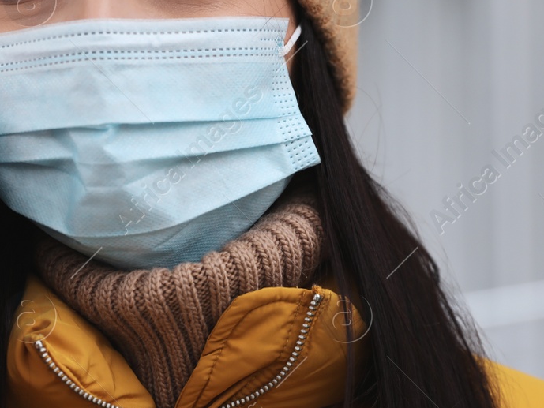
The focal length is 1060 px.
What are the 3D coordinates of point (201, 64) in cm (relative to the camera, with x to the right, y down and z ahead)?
(-13, -26, 192)

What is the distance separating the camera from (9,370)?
1.71 metres

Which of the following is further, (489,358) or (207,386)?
(489,358)

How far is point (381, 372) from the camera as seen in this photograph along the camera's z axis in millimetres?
1809

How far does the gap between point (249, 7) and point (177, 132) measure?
11.6 inches

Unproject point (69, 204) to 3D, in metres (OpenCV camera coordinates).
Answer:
(-0.36, 0.00, 1.84)

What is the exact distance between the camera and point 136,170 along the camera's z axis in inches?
72.3

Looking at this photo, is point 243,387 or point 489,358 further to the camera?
point 489,358

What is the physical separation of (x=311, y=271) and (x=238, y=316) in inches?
8.1

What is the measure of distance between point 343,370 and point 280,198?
0.37 metres

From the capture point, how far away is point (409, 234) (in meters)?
2.00

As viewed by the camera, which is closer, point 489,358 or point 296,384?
point 296,384

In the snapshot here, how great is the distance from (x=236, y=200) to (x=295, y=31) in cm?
42

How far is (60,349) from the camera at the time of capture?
168 centimetres

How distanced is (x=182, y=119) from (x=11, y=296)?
0.45 meters

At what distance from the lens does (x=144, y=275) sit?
5.76ft

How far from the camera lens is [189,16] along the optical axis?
6.36 ft

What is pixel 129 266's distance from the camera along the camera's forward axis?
185 cm

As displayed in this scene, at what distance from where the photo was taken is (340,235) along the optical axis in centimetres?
191

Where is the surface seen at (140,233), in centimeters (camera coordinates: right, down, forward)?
(-22, 5, 180)

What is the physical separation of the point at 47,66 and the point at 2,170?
213mm
